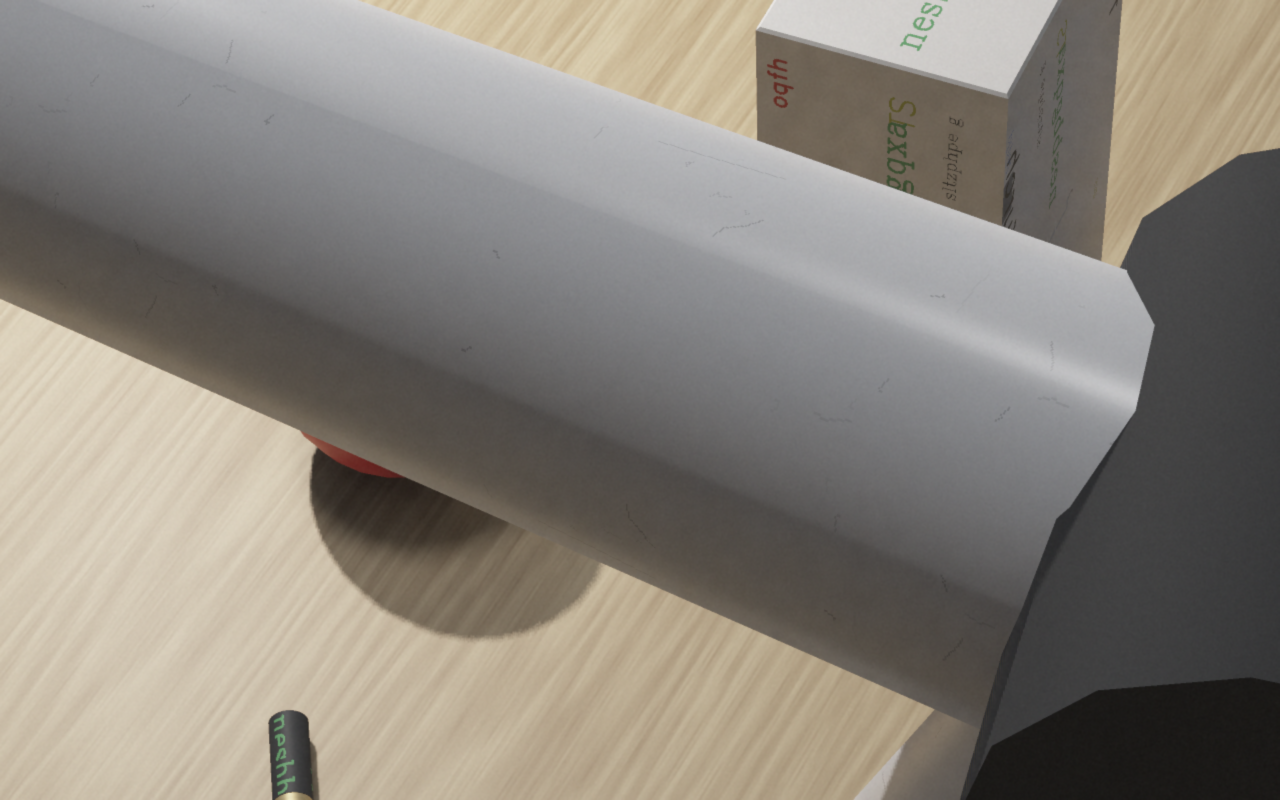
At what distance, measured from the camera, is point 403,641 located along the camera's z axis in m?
1.00

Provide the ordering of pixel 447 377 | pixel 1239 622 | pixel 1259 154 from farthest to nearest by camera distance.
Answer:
pixel 447 377 → pixel 1259 154 → pixel 1239 622

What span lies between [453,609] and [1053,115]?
20.8cm

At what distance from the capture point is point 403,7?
1168mm

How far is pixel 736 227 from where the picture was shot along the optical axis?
1.679 ft

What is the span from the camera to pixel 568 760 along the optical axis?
3.181ft

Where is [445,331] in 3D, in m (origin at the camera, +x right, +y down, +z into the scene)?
(-0.027, -0.010, 0.528)

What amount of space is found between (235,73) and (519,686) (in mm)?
448

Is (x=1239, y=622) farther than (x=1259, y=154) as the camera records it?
No

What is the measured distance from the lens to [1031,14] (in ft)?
3.02

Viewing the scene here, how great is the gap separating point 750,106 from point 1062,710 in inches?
27.69

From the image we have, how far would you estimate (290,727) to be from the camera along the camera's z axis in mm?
967

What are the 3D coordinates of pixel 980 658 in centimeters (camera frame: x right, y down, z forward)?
(4.4, 3.3, 48.5)

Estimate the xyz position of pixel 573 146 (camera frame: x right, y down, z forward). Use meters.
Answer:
(-0.009, -0.036, 0.531)

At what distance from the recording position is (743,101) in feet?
3.72

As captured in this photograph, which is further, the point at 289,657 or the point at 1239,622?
the point at 289,657

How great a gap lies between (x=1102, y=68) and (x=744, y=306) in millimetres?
503

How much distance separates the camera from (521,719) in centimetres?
97.9

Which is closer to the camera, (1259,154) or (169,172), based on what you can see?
(1259,154)

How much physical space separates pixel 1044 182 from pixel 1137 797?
528 mm

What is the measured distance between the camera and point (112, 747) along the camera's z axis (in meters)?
0.98

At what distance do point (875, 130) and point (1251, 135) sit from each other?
22.6cm

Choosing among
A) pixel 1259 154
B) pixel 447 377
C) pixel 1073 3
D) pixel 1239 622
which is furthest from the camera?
pixel 1073 3
